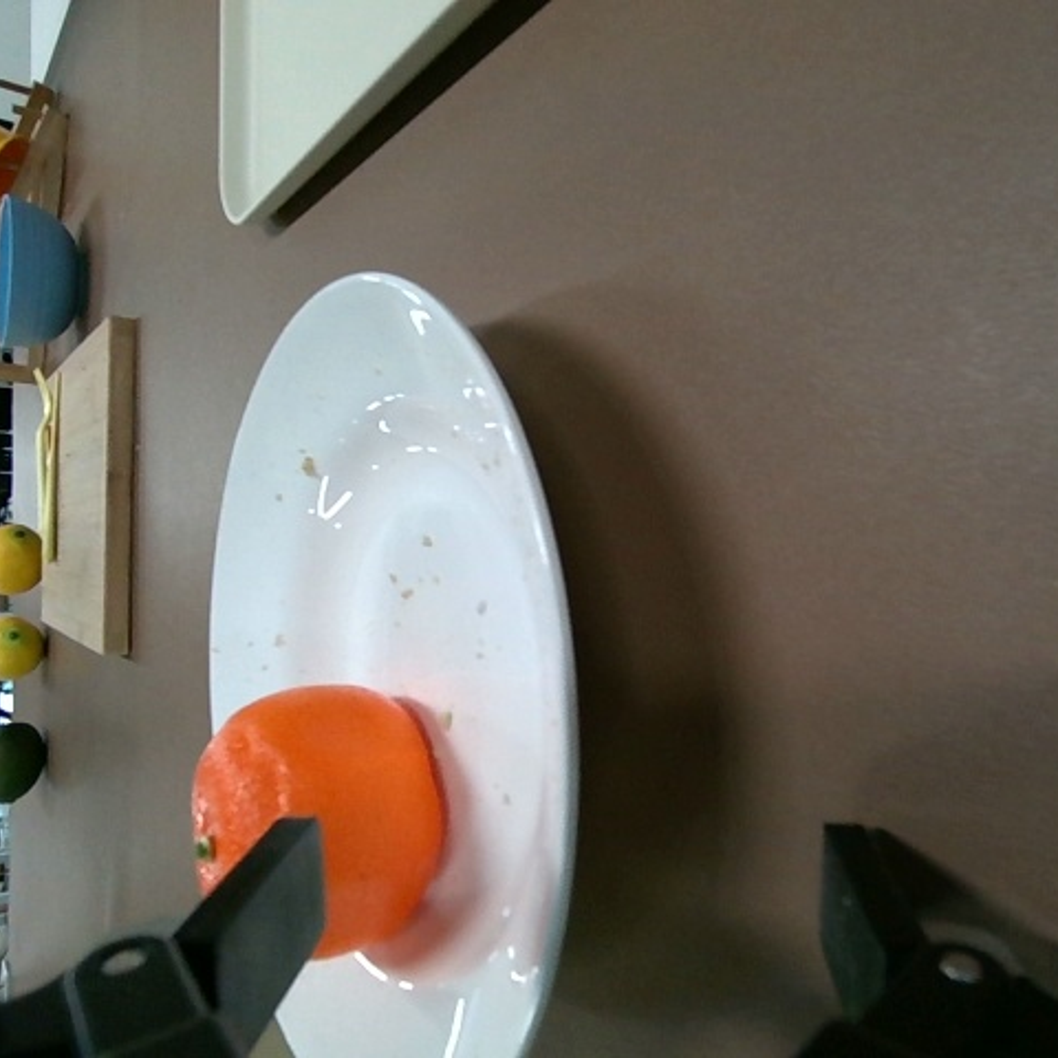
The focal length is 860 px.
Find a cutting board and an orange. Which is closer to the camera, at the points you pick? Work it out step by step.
Cutting board: pixel (89, 574), depth ≈ 64.0 cm
Orange: pixel (338, 754), depth ≈ 22.8 cm
Comparison: 22.8 < 64.0
Closer: orange
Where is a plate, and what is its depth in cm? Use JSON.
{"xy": [389, 549], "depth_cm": 27.4}
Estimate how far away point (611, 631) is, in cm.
19.8
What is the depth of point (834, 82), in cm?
15.5
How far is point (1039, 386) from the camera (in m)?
0.126
